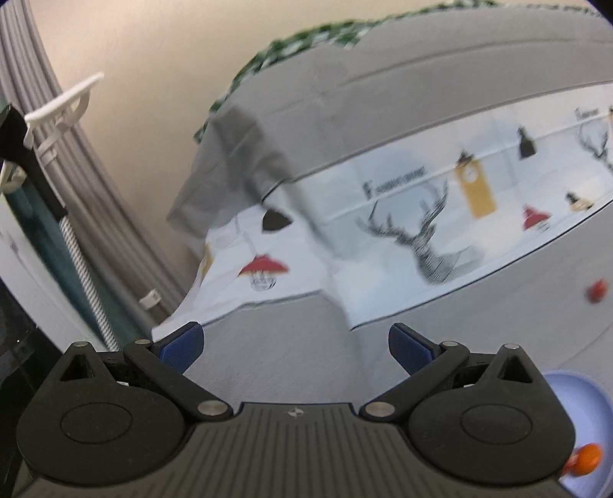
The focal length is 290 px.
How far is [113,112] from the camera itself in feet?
1.954

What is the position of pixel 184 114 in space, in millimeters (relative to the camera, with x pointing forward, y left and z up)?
(618, 291, 360)

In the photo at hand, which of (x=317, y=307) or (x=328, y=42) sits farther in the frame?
(x=328, y=42)

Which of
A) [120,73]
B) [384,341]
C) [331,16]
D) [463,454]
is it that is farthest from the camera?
[120,73]

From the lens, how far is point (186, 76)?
1.855ft

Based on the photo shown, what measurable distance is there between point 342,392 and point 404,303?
0.233 metres

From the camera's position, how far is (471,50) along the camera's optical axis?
1.206ft

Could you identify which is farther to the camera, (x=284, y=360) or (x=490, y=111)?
(x=490, y=111)

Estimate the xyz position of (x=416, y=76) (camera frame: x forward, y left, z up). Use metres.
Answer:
(0.406, -0.210, 0.323)

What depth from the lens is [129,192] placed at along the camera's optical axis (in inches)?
28.48

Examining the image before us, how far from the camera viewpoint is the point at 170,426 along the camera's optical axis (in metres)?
0.050

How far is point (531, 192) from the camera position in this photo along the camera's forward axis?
0.424m

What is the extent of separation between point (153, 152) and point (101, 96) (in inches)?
10.05

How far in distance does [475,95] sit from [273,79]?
0.385 metres

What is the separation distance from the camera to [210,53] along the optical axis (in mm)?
538

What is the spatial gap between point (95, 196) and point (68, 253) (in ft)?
0.658

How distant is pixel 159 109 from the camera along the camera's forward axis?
0.607 metres

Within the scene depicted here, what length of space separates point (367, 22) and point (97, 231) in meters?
0.731

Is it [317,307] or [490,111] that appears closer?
[317,307]

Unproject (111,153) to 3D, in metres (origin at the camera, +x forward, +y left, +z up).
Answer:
(0.658, 0.545, 0.298)

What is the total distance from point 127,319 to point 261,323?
18.85 inches

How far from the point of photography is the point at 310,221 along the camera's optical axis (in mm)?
506

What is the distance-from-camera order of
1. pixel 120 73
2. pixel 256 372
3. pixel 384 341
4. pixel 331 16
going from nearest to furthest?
pixel 256 372 → pixel 384 341 → pixel 331 16 → pixel 120 73
